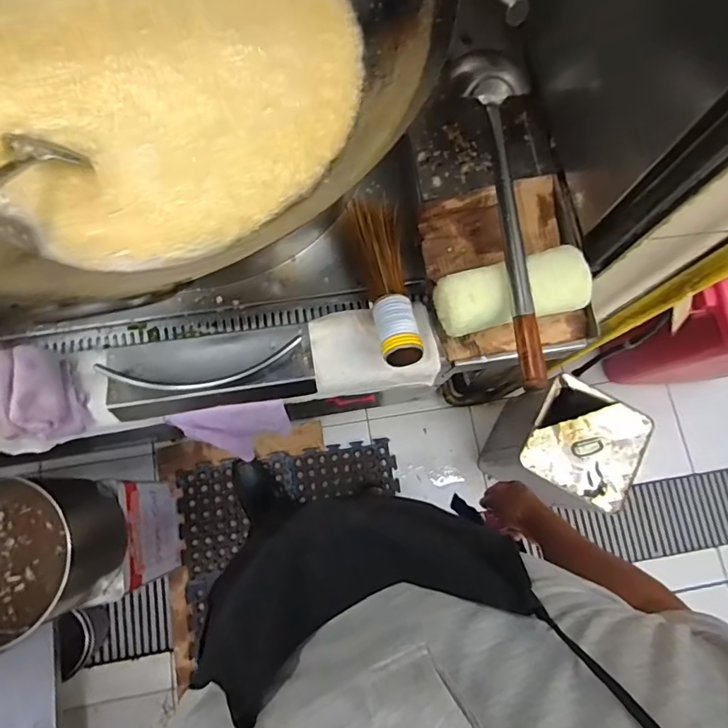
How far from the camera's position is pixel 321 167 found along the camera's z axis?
55.1 cm

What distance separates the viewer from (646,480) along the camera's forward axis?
58.79 inches

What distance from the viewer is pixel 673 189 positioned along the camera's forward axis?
493 mm

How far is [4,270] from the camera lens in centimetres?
48.5

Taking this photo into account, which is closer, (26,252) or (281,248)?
(26,252)

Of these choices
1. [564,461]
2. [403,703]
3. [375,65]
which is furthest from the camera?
[564,461]

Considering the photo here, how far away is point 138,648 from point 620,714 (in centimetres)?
149.6

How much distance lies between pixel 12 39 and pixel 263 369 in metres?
0.47

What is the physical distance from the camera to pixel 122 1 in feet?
1.93

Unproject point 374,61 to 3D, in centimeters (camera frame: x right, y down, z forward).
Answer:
(1.2, -35.6, 58.0)

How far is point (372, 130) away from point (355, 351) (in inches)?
10.19

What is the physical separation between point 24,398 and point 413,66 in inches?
22.22

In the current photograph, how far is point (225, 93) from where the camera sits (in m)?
0.57

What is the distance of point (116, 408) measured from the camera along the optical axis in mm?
612

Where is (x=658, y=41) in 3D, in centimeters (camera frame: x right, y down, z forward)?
(30.0, -32.9, 50.2)

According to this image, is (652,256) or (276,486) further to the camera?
(276,486)

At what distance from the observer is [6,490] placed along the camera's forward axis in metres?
0.88

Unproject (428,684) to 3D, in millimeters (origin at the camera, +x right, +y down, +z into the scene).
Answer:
(28, 138, 212)

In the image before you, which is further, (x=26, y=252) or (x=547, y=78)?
(x=547, y=78)

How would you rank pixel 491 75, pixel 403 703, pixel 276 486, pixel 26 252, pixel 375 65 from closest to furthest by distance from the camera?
pixel 403 703 < pixel 26 252 < pixel 375 65 < pixel 491 75 < pixel 276 486

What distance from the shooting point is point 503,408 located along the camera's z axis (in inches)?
54.12

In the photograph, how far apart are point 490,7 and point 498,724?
0.85 metres

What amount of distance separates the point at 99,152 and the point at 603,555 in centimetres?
71.1
